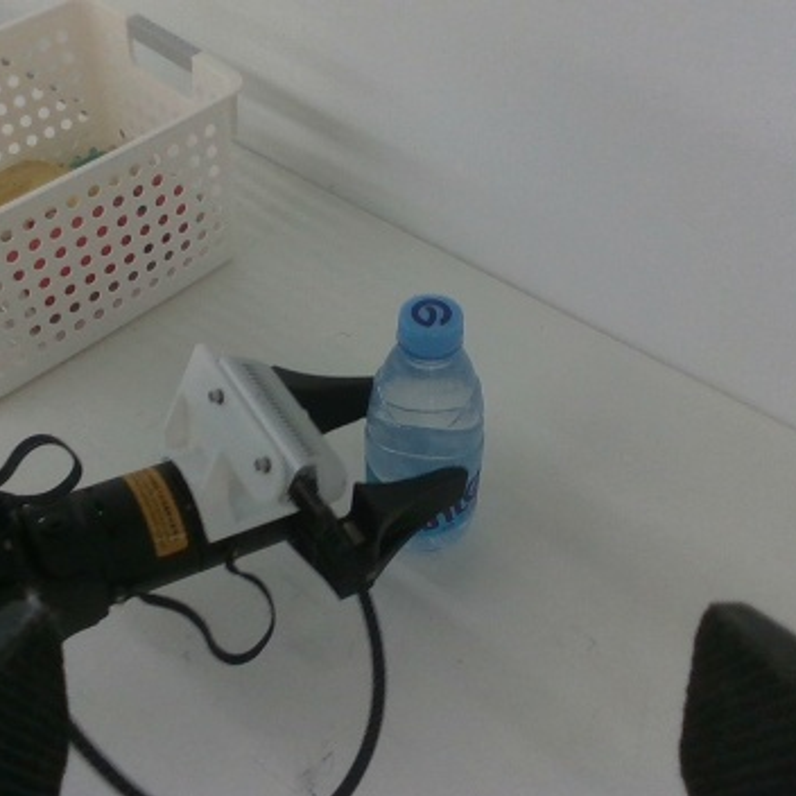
1. Can you confirm the jaws are lined up with the bottle @ 424,414 to within 50 mm? Write 1 for yes and 0 for no.
0
